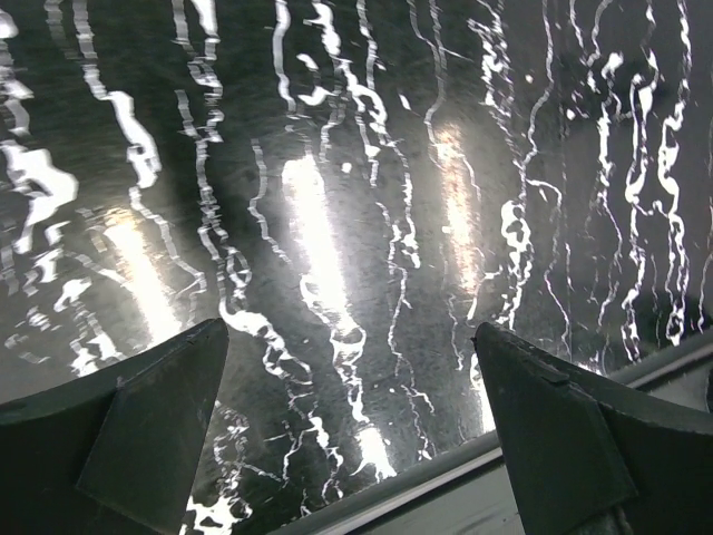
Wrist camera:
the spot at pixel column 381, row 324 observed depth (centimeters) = 32.7
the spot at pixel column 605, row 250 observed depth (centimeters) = 38.6
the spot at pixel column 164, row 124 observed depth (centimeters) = 24.7
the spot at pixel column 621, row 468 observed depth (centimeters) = 7.6
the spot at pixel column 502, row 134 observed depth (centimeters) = 32.2
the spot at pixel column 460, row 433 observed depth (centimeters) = 38.1
